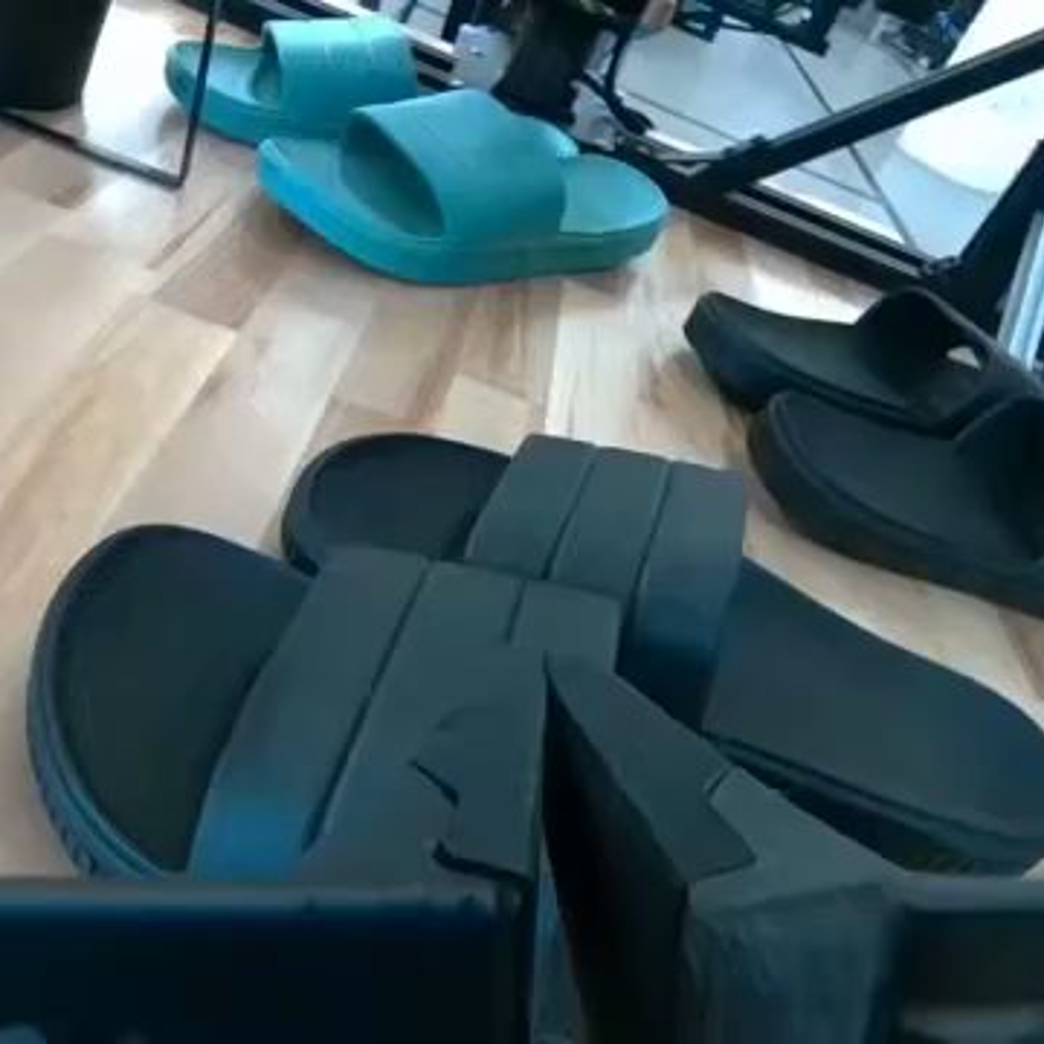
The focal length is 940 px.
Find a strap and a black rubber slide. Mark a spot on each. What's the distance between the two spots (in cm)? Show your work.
Strap: at (442, 143), depth ≈ 46.7 cm
Black rubber slide: at (996, 508), depth ≈ 44.6 cm
Gap in the image plane ≈ 32.2 cm
Depth gap = 46.7 − 44.6 = 2.1 cm
Total distance = √(gap in the image plane² + depth gap²) = √(32.2² + 2.1²) = 32.3 cm
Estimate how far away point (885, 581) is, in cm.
41.4
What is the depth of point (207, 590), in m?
0.239
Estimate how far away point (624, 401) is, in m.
0.452
